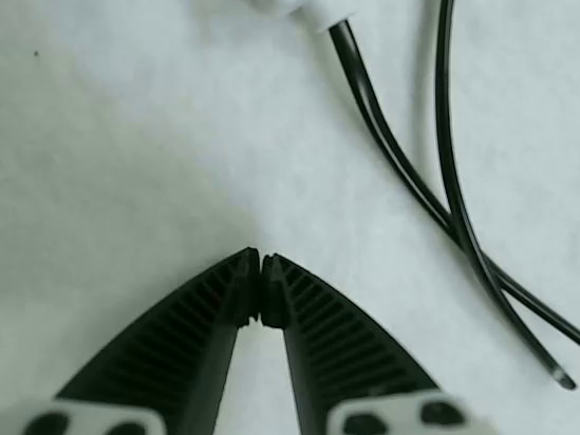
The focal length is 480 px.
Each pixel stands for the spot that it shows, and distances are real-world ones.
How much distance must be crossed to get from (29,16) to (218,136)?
0.177ft

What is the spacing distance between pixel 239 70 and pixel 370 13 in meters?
0.039

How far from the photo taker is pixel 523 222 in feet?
0.485

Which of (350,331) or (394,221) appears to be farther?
(394,221)

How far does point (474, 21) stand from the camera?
134mm

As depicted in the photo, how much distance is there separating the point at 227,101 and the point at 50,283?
67 mm

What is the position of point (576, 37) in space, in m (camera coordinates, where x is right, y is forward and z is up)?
(0.086, 0.142, 0.054)

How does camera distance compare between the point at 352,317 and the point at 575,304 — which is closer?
the point at 352,317

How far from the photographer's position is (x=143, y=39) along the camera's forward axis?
0.120 meters

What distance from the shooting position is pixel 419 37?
132 mm

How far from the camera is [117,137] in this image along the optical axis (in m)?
0.124

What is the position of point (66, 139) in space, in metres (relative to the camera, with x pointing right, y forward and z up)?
(-0.057, 0.122, 0.020)

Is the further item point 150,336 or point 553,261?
point 553,261

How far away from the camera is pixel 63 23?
11.7cm

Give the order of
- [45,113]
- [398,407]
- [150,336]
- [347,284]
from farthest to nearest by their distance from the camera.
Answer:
[347,284] > [45,113] > [150,336] > [398,407]

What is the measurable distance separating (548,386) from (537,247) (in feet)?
0.167

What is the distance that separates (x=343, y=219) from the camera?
138 mm

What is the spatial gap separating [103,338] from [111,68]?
72 mm

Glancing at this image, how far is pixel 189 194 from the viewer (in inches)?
5.07

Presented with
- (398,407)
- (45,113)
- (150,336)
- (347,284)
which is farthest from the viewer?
(347,284)

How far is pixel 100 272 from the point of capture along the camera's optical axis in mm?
128

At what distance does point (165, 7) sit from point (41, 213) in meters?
0.062

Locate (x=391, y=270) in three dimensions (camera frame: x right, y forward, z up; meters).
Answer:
(0.030, 0.143, -0.016)
